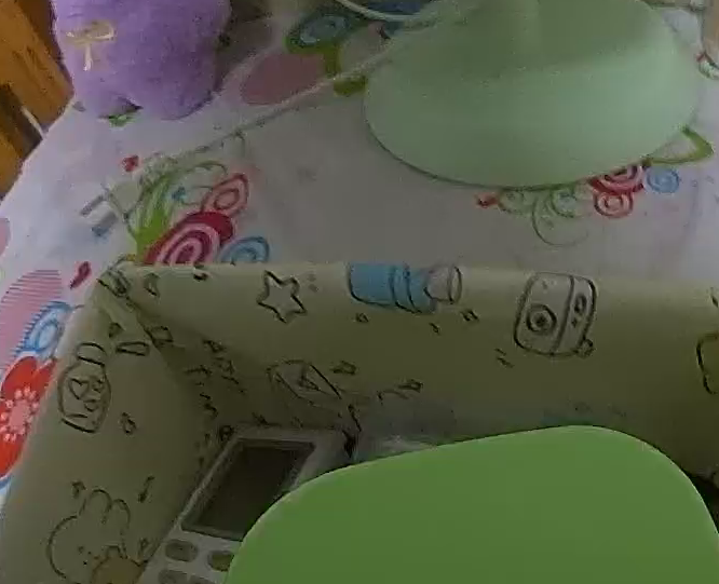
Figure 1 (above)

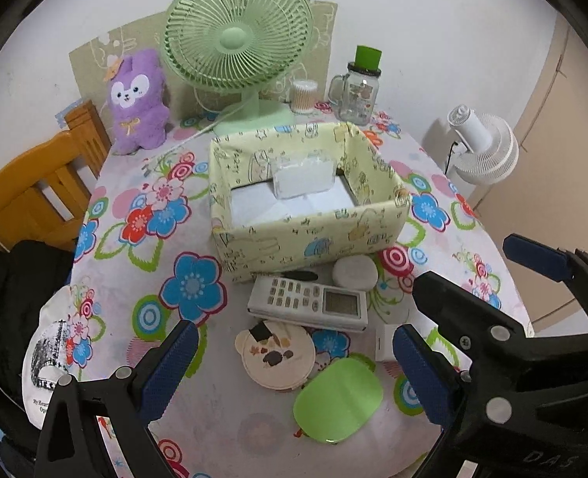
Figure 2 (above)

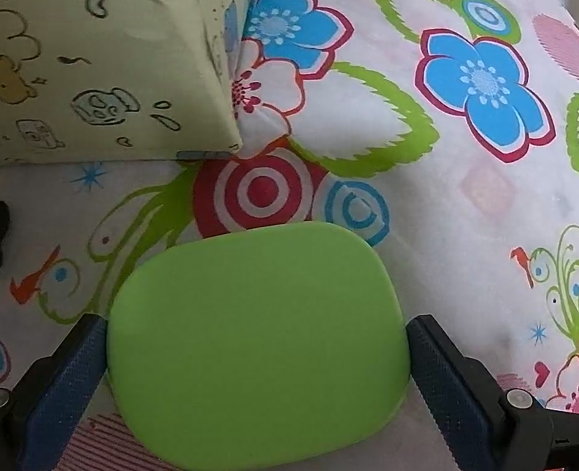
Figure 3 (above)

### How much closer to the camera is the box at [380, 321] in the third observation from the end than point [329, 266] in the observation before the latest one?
12.8 cm

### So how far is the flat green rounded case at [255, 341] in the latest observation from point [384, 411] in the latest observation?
4.3 cm

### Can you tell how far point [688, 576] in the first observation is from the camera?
9.2 cm

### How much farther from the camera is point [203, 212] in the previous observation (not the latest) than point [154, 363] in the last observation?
22.0 cm

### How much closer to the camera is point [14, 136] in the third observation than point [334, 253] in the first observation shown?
18.3 cm

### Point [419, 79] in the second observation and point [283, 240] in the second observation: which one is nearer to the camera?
point [283, 240] in the second observation

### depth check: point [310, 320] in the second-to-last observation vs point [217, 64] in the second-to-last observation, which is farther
point [217, 64] in the second-to-last observation

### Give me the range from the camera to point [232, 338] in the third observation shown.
10.4 cm

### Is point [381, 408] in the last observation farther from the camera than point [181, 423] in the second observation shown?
no

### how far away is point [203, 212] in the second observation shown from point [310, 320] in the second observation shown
20.9 cm

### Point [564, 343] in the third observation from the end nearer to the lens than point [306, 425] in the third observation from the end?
yes

